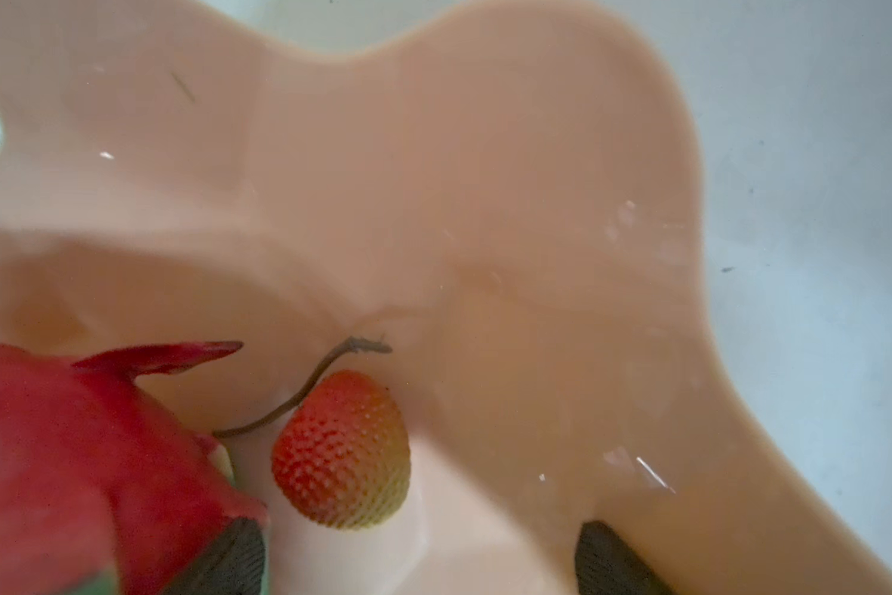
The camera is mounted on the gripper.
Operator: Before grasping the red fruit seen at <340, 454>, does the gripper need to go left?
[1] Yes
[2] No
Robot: 1
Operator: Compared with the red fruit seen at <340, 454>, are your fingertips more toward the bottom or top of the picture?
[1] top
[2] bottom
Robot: 2
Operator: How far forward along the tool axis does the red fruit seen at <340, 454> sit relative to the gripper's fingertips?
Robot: 17mm
